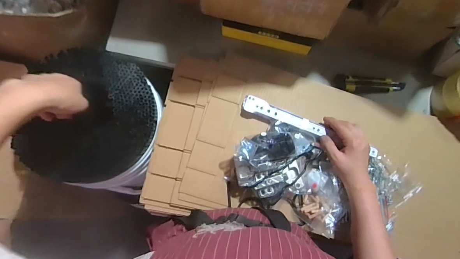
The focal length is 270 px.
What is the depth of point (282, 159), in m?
0.49
